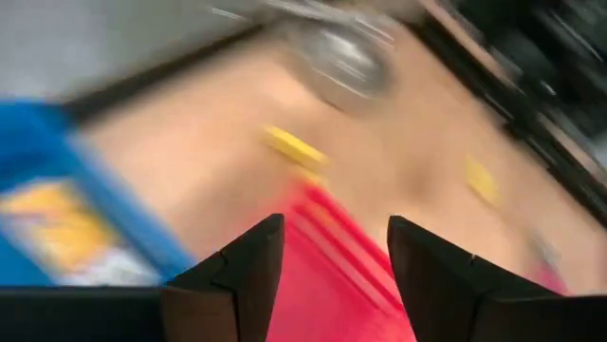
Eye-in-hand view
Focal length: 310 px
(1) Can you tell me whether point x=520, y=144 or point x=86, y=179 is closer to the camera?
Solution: point x=86, y=179
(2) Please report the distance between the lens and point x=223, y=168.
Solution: ~28.3 cm
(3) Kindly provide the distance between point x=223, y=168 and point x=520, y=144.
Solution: ~53.6 cm
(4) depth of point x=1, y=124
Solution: ~18.1 cm
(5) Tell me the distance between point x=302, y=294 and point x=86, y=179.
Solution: ~18.2 cm
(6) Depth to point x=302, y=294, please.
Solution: ~26.3 cm
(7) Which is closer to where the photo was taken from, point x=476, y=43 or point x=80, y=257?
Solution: point x=80, y=257
